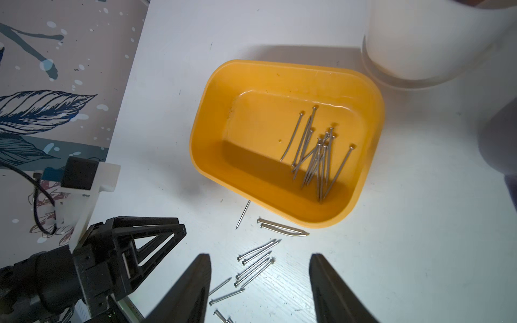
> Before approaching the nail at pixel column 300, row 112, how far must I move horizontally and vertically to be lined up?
For the TCP to aim directly at the nail at pixel column 300, row 112, the required in-plane correction is 0.060 metres right and 0.025 metres up.
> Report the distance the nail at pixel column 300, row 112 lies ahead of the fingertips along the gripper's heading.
The approach-axis offset between the TCP and the nail at pixel column 300, row 112 is 0.211 metres.
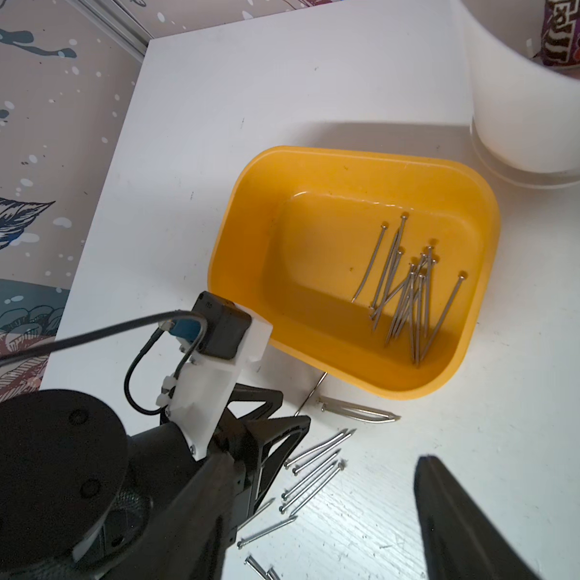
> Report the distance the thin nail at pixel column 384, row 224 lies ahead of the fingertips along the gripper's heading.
The approach-axis offset between the TCP and the thin nail at pixel column 384, row 224 is 0.240 metres.
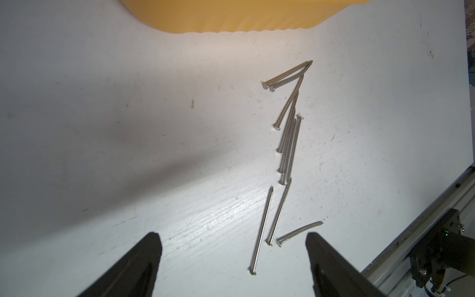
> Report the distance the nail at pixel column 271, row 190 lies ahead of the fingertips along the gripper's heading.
The approach-axis offset between the TCP and the nail at pixel column 271, row 190 is 0.082 metres.
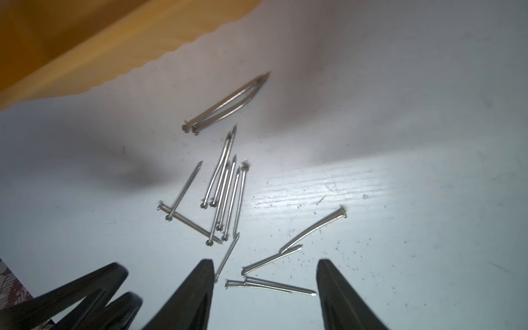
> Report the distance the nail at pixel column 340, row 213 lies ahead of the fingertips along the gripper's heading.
The approach-axis offset between the TCP and the nail at pixel column 340, row 213 is 0.053 metres.
